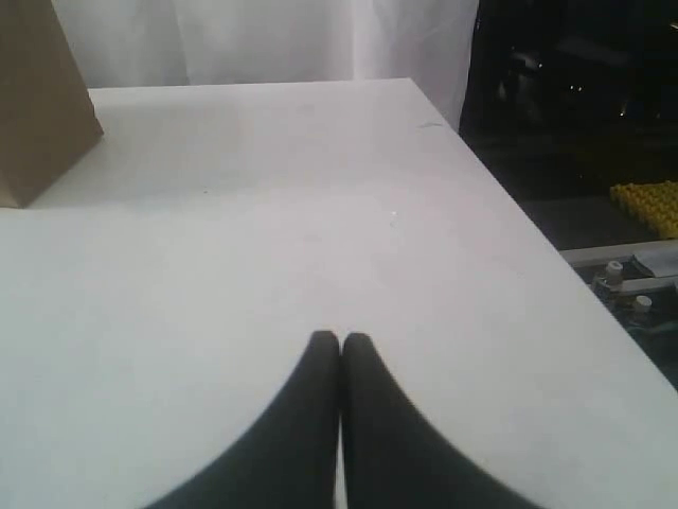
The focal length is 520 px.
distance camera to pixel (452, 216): 454 millimeters.
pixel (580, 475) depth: 263 millimeters.
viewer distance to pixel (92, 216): 431 millimeters.
